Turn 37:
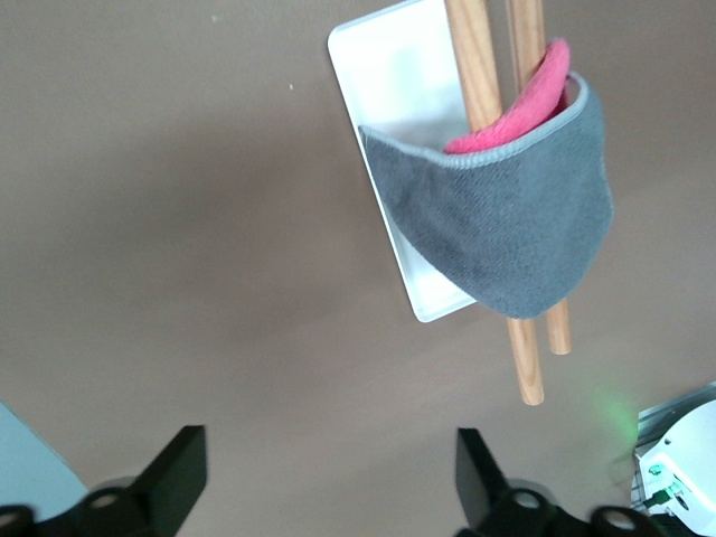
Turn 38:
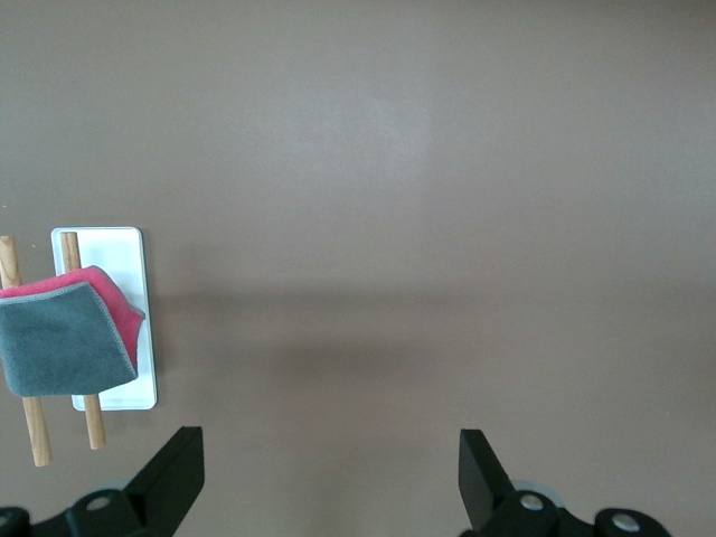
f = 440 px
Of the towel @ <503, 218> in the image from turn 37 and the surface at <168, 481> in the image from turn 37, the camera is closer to the surface at <168, 481> in the image from turn 37.
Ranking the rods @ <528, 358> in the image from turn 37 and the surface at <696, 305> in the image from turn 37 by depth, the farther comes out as the surface at <696, 305> in the image from turn 37.
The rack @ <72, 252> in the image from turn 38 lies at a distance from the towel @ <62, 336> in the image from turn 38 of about 8.4 centimeters.
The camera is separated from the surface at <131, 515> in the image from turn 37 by 9.9 centimeters.
